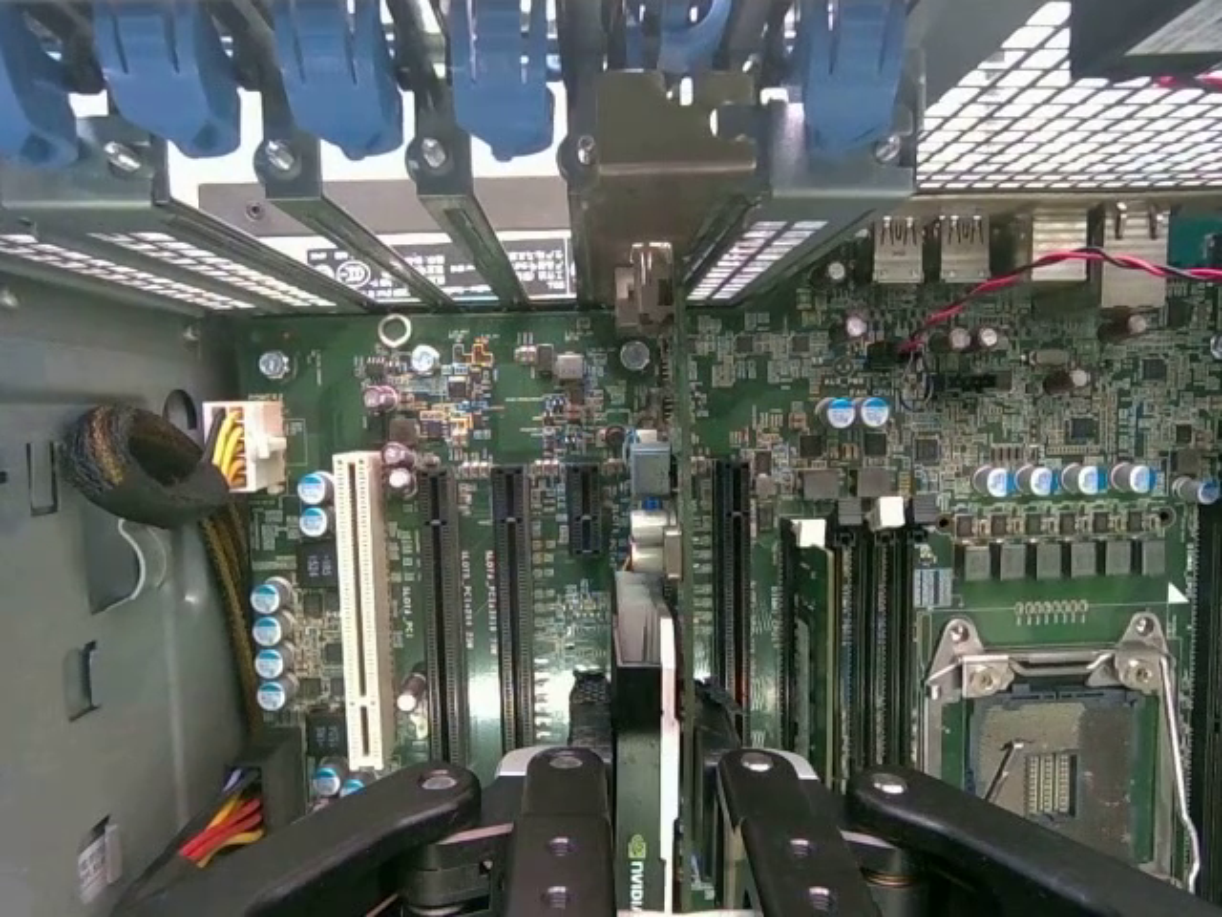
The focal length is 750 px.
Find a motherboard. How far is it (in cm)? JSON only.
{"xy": [919, 553], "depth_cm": 21.6}
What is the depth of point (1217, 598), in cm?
21.8
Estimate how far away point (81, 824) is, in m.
0.152
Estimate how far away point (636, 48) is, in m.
0.092
